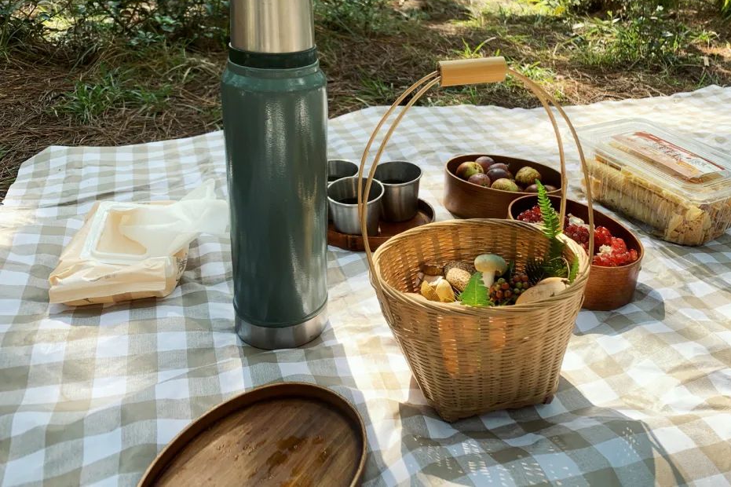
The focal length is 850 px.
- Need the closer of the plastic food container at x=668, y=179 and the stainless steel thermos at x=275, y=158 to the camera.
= stainless steel thermos
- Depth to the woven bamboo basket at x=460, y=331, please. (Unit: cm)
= 69.0
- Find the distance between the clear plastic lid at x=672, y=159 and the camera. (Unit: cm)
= 106.2
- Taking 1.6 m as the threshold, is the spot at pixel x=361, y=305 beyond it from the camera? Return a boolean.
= False
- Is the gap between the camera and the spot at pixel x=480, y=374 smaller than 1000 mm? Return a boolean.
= True
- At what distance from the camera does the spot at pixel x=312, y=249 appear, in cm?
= 79.1
